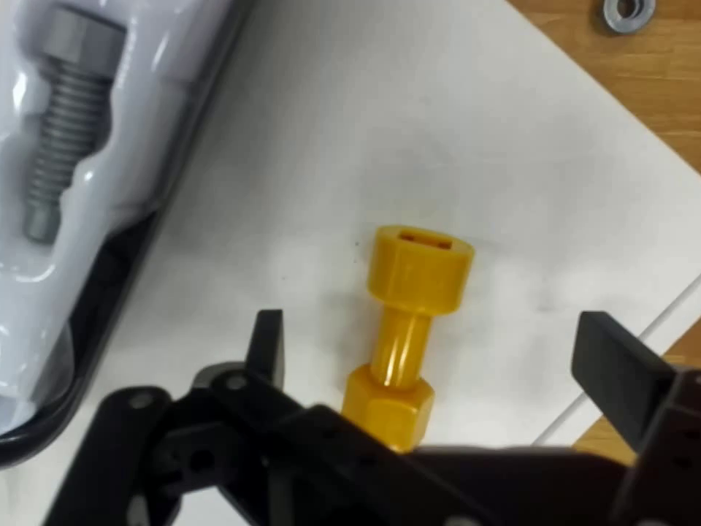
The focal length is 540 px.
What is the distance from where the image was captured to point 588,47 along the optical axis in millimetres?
265

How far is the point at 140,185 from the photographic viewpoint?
0.12 m

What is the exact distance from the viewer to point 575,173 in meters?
0.17

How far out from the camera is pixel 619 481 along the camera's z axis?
0.285 ft

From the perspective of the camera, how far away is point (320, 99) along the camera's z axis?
0.16 m

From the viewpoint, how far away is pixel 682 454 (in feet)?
0.29

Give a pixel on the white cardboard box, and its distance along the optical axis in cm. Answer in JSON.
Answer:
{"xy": [485, 169], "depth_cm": 17.0}

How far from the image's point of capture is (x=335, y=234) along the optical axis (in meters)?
0.17

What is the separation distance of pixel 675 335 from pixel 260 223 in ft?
0.49

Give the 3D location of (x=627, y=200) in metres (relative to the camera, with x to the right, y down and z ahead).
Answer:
(0.087, -0.020, 0.173)

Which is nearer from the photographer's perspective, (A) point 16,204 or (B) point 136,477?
(B) point 136,477

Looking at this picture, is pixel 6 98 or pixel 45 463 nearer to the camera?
pixel 6 98

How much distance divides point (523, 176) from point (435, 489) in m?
0.12

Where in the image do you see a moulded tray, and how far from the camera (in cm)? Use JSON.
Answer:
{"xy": [6, 321], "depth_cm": 11.7}

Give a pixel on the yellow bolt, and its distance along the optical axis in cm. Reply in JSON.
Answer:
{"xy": [403, 341], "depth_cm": 16.4}

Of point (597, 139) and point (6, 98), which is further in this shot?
point (597, 139)

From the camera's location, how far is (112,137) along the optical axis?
4.27 inches

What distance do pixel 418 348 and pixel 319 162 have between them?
66mm

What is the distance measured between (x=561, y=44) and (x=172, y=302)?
21.8 cm

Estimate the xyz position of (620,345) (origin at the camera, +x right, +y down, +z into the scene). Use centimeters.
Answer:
(6.8, 2.1, 13.7)
